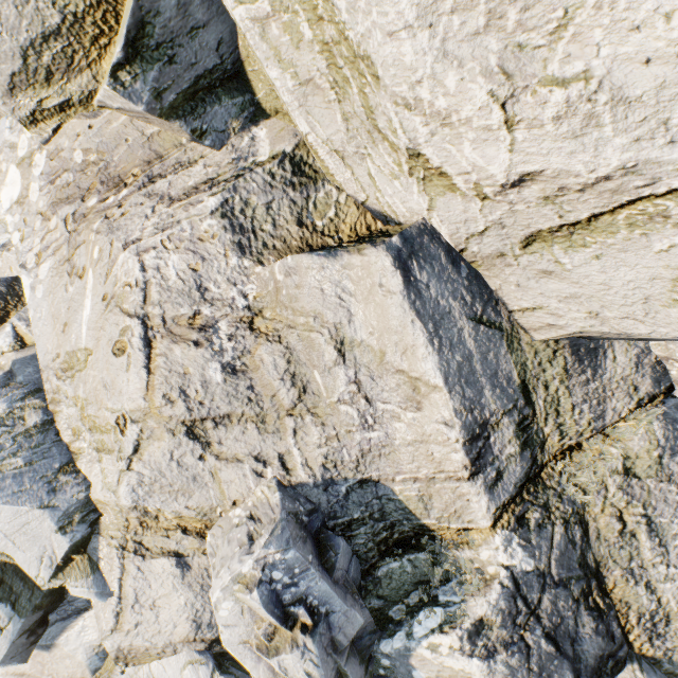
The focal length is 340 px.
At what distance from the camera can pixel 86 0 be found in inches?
227

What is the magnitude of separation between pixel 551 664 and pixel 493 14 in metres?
10.1

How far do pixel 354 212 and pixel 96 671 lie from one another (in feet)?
37.9

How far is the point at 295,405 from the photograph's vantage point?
21.1 feet

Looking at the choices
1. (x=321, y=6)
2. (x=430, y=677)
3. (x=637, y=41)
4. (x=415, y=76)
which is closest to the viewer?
(x=637, y=41)

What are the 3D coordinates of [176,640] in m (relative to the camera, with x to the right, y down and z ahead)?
(-3.35, 6.21, 6.99)

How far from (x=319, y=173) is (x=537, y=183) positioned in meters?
3.50

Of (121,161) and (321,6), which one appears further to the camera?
(121,161)

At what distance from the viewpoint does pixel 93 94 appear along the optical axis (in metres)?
6.93

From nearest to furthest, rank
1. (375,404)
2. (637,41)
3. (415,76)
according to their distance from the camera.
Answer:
(637,41) < (415,76) < (375,404)

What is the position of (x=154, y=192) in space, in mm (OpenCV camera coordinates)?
(-3657, -2903, 6707)

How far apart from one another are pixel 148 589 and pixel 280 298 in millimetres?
6600

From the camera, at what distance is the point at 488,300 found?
589 cm

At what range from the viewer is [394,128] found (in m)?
4.43

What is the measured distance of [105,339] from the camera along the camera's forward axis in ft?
22.4

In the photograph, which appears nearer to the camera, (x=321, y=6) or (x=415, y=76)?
(x=415, y=76)

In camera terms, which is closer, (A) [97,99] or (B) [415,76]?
(B) [415,76]

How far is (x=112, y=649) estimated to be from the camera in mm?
7133

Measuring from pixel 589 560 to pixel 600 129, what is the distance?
7691 millimetres

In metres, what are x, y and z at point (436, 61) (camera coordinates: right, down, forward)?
(1.05, -2.98, 3.64)

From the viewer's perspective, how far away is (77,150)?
23.9 ft

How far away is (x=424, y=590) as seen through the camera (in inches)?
260

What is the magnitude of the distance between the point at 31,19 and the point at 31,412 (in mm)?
7629
